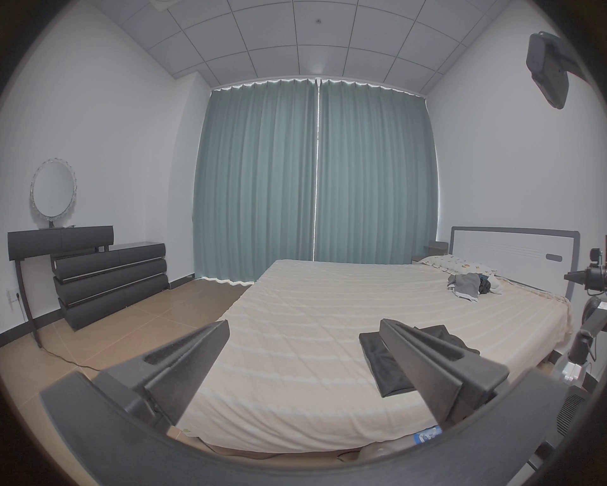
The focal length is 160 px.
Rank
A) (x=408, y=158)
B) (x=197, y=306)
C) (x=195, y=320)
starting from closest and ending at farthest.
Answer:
(x=195, y=320) < (x=197, y=306) < (x=408, y=158)

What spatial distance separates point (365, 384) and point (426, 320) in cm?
42.3

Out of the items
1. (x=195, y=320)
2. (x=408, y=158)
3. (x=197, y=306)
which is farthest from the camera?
(x=408, y=158)

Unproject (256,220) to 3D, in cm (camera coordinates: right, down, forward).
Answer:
(-55.9, -27.9, 195.7)

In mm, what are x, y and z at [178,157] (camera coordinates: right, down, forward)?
(-1532, -1065, 1592)

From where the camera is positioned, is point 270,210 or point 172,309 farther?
point 270,210

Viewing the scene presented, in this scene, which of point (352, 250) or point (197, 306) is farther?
point (352, 250)

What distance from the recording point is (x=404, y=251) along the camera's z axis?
1.916m

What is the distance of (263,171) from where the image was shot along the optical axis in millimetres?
1900

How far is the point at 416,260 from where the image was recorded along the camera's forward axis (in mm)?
1867

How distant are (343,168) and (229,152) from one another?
1.481 m

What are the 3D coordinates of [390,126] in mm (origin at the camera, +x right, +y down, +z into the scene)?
(1182, -1564, 1739)

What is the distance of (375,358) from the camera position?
0.348m

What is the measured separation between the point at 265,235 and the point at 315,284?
3.941 ft

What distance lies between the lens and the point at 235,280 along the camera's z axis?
2.064m

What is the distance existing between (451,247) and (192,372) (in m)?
2.341

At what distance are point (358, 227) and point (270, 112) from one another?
1.922 meters

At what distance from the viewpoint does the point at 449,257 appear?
4.525 feet

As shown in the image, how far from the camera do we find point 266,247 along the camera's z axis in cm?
199.1

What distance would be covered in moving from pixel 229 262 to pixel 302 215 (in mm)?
1121

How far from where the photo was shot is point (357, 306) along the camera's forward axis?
0.675m

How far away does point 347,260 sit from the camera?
1949mm

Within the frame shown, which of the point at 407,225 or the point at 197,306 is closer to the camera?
the point at 197,306
